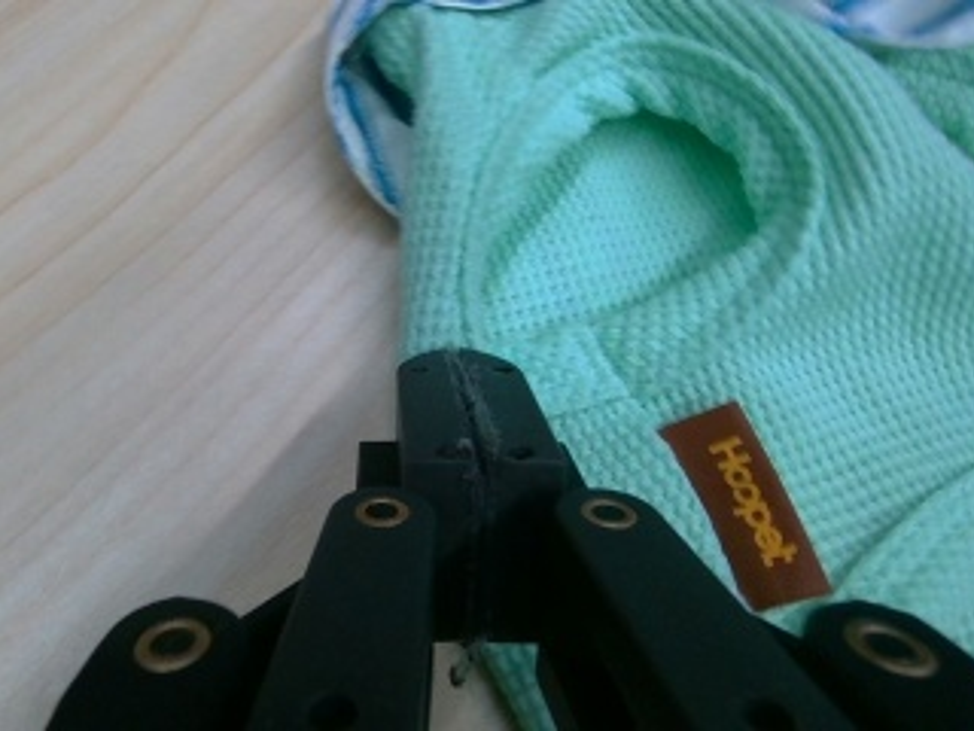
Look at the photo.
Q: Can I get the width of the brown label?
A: About 1.2 cm.
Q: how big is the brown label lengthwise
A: Estimated 2.9 cm.
